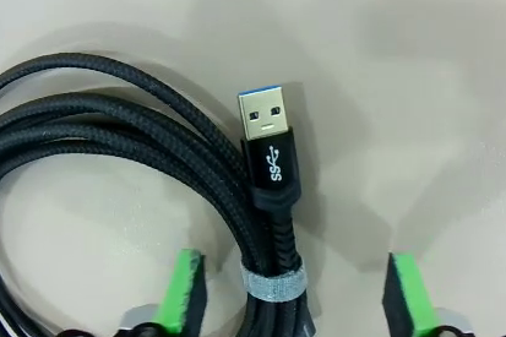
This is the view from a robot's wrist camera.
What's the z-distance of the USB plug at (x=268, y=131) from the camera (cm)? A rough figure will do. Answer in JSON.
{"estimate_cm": 12}

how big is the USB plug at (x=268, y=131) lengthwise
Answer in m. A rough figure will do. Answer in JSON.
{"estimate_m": 0.04}

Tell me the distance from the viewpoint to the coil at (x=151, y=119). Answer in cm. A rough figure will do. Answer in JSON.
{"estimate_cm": 12}

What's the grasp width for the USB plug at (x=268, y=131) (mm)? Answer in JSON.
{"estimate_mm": 14}

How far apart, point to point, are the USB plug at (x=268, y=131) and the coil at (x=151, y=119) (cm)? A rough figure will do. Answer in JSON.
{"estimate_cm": 3}

